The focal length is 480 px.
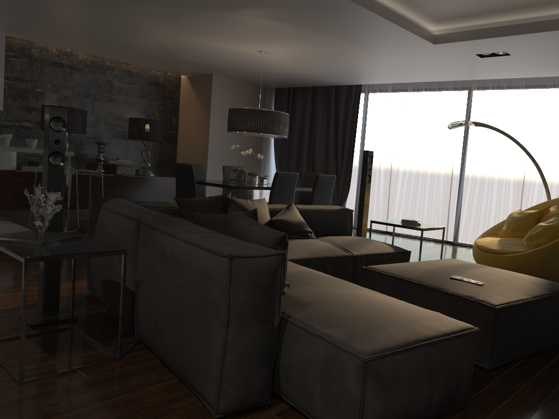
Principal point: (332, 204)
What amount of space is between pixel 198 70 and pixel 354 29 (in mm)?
3935

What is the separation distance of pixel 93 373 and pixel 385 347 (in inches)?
55.4

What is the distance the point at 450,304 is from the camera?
2778mm

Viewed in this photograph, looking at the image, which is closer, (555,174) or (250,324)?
(250,324)

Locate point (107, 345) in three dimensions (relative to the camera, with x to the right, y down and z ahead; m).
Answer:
(-1.21, 0.76, 2.58)

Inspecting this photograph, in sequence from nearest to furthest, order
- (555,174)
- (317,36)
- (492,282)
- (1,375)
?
(1,375) < (492,282) < (317,36) < (555,174)

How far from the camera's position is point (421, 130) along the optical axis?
8.00m

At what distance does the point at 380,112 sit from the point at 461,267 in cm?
548

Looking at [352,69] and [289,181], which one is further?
[352,69]

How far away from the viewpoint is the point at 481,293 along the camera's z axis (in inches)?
109

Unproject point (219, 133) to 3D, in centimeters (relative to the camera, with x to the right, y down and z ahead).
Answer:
(-200, -125, 848)

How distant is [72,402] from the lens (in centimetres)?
197

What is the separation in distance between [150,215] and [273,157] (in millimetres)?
6983

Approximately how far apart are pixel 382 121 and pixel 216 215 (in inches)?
240

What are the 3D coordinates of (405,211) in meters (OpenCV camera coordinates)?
(1.24, 0.11, 8.14)

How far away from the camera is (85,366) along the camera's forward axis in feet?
7.50

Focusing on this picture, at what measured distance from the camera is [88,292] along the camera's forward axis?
3504 mm

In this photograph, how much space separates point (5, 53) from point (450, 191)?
22.4 feet

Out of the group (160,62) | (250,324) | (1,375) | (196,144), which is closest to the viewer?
(250,324)

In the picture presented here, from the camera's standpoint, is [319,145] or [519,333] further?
[319,145]

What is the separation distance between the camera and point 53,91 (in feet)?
23.8

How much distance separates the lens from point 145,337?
8.14 ft

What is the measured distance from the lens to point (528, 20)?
477cm
